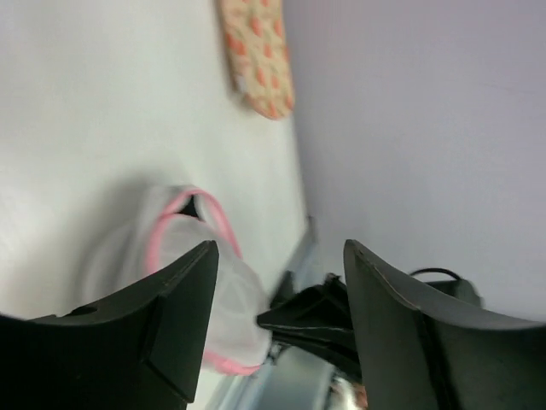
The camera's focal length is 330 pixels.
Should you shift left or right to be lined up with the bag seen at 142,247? left
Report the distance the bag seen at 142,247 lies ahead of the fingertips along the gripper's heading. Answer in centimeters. 6.6
